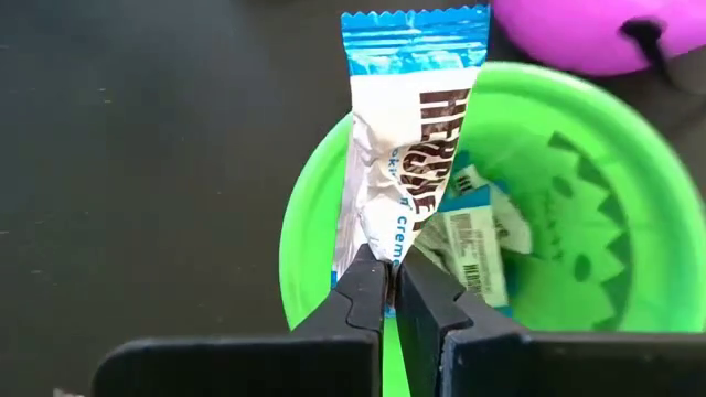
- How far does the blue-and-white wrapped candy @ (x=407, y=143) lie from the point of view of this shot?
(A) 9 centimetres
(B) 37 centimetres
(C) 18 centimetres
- (A)
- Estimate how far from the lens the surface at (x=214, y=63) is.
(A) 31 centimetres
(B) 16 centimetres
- (A)
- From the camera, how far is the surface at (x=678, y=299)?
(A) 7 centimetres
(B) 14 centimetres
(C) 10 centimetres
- (B)
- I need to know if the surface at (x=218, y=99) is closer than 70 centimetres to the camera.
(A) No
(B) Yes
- (B)
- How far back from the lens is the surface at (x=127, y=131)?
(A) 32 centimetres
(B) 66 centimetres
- (A)
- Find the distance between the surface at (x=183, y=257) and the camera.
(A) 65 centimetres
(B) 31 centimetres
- (B)
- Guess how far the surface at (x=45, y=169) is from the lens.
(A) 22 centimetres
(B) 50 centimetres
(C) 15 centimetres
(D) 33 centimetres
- (D)
